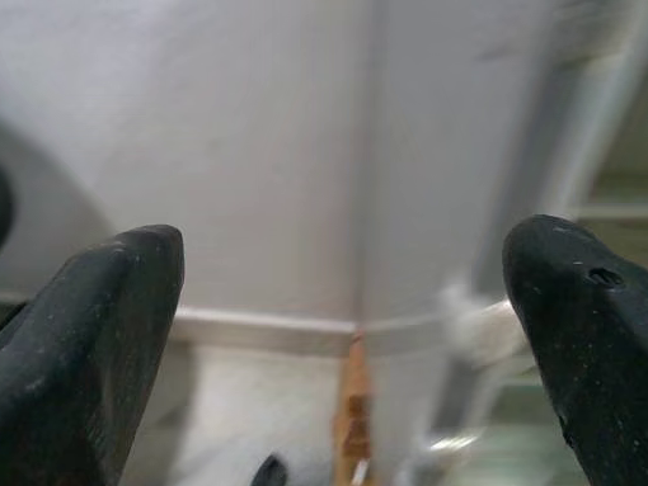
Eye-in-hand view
The real-world distance between pixel 519,314 and pixel 137,61 is approximately 658mm.
Out of pixel 546,274 and pixel 55,317, the one further from the camera is pixel 546,274.
Between pixel 79,349 and pixel 210,473, the one that lies farther from the camera is pixel 210,473.
From the camera, pixel 137,61 is more distant than pixel 519,314 by 548mm.
The distance from the camera to pixel 153,26 is 612mm.
The distance from pixel 210,473 to pixel 153,26 is 671mm.
